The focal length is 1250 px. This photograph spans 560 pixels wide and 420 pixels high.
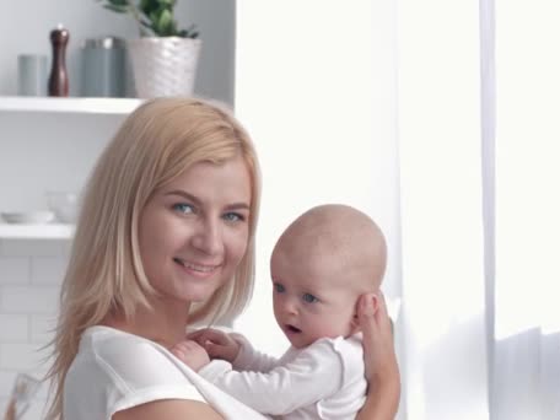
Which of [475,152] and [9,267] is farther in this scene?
[9,267]

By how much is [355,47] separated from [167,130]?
237cm

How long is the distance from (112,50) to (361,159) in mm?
1111

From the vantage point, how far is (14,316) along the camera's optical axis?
15.7ft

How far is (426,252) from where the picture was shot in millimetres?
3712

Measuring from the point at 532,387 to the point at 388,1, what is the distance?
1721 millimetres

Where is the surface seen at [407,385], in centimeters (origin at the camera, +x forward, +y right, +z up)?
(395, 40, -55)

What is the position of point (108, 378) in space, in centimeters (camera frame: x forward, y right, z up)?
(181, -25, -24)

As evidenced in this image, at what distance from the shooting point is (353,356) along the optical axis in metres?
2.05

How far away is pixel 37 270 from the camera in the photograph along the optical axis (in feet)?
15.7

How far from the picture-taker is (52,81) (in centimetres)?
457

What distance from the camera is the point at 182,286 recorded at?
1.94 meters

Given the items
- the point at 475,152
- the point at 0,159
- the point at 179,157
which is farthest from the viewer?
the point at 0,159

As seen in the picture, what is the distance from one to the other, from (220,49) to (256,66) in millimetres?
679

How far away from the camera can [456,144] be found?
3573 mm

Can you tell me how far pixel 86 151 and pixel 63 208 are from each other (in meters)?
0.34

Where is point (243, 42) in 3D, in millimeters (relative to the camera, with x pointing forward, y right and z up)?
(4144, -120, 554)

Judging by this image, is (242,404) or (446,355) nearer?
(242,404)

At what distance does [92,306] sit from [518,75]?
1340mm

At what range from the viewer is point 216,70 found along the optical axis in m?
4.80

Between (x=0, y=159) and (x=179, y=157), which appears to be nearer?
(x=179, y=157)

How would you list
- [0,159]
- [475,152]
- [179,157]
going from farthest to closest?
[0,159], [475,152], [179,157]

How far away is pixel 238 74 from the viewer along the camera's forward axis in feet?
13.5
